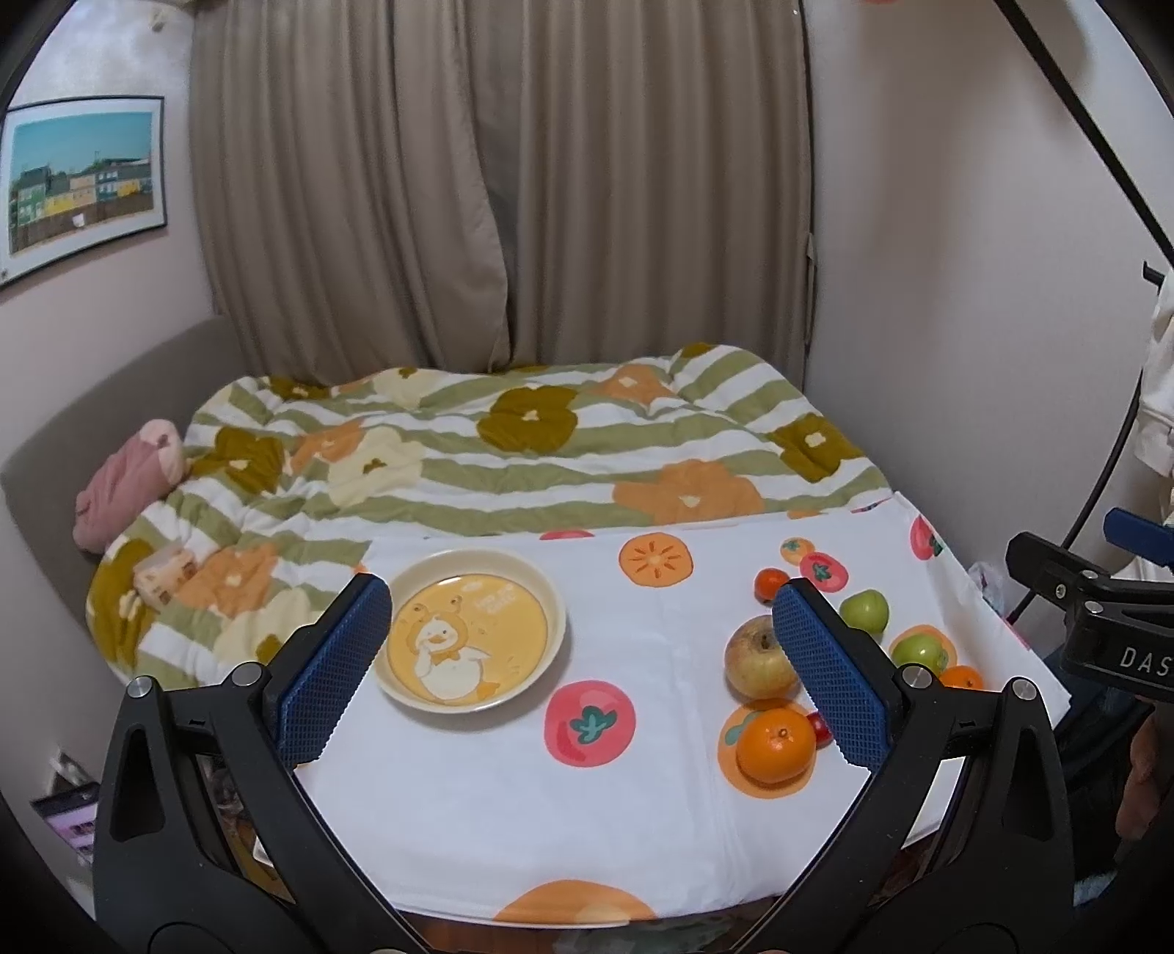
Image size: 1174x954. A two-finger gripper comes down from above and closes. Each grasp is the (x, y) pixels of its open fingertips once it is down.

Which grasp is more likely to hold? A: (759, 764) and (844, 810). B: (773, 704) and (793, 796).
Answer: B

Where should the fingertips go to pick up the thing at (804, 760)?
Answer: [[734, 723], [814, 777]]

